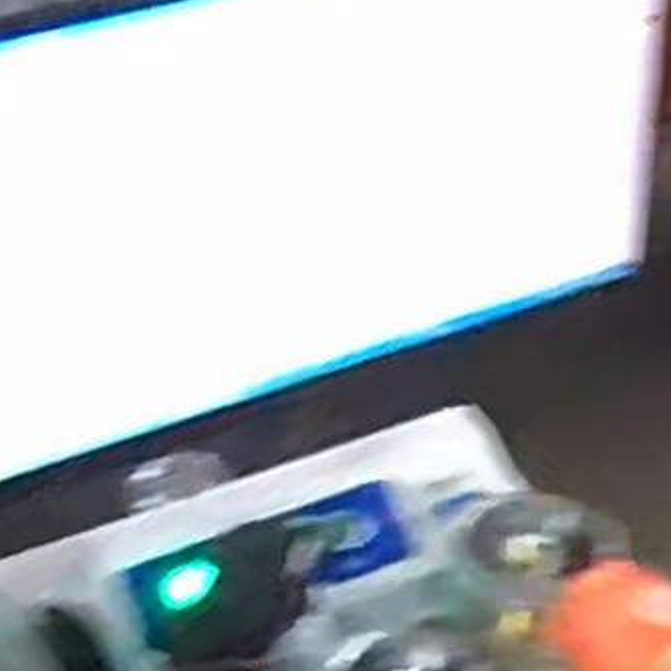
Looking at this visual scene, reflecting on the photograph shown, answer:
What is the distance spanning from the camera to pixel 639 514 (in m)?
2.307

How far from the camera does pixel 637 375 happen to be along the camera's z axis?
2283 mm

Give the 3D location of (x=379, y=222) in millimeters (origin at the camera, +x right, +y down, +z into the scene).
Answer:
(28, -71, 802)

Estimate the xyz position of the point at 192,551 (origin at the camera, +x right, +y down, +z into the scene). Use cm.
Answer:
(-10.7, 16.1, 98.1)

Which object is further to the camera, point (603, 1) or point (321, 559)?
point (321, 559)

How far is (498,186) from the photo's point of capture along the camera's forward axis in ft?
2.638

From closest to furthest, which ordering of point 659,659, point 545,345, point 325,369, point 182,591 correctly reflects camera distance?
point 659,659 < point 325,369 < point 182,591 < point 545,345

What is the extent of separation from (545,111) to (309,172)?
15.0 cm

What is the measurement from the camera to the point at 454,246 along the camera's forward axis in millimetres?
820

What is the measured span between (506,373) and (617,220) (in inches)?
58.35

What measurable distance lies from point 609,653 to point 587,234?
10.33 inches

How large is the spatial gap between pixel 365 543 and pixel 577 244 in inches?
11.71

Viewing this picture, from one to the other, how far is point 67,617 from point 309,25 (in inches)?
20.34

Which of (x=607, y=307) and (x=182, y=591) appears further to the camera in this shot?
(x=607, y=307)

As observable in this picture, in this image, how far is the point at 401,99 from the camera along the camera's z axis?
0.746 meters

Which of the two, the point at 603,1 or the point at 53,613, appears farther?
the point at 53,613

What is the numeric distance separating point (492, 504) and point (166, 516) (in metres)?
0.251

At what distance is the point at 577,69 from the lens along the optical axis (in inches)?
30.39

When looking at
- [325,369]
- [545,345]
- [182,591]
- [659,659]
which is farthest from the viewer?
[545,345]

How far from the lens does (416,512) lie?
3.302 feet

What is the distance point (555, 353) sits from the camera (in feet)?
7.505

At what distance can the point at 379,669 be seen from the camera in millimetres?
852

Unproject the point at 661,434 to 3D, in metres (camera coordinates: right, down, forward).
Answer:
(0.578, 0.173, 2.295)
